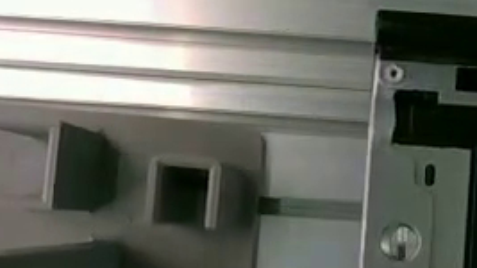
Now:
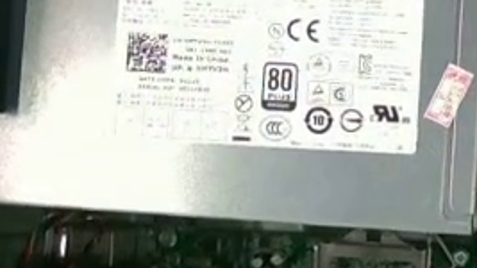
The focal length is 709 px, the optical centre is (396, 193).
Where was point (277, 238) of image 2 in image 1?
out of view
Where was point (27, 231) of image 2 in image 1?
out of view
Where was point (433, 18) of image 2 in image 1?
out of view
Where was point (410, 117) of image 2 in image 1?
out of view
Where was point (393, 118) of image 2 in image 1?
out of view
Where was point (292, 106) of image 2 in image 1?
out of view
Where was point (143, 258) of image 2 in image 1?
out of view
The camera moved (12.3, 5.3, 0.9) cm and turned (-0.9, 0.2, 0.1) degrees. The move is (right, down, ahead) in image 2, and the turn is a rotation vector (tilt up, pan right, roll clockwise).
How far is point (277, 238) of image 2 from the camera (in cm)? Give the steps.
In image 1: out of view, so can't triangulate
Depth by eye ≈ 32.5 cm
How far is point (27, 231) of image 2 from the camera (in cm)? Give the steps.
In image 1: out of view, so can't triangulate
Depth by eye ≈ 24.4 cm
